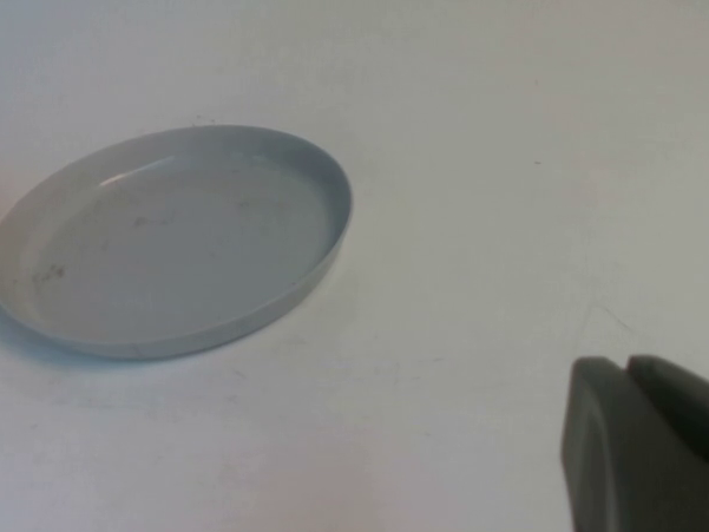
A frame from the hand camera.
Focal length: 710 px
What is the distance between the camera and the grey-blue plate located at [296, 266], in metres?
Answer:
0.337 m from the camera.
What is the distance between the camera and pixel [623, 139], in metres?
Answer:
0.409 m from the camera.
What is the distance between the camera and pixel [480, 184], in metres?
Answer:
0.384 m from the camera.
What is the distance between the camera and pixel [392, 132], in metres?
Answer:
0.430 m from the camera.
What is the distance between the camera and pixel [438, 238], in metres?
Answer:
0.350 m from the camera.
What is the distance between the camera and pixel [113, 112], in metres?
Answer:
0.468 m from the camera.
